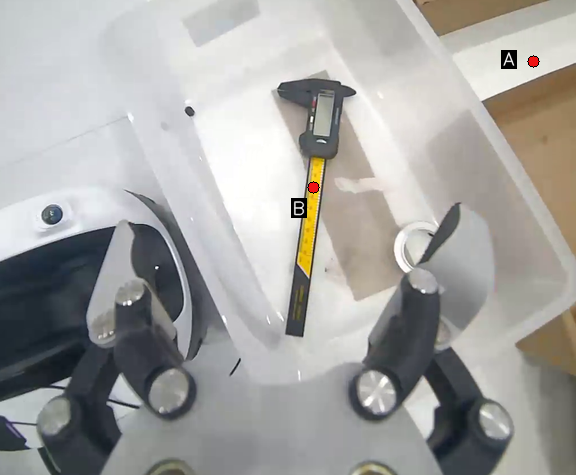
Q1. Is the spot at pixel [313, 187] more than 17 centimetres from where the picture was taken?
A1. Yes

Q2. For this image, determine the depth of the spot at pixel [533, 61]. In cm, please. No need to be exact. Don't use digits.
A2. Twenty-five centimetres

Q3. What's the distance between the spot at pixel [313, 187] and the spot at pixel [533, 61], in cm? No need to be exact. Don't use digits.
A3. Twenty-seven centimetres

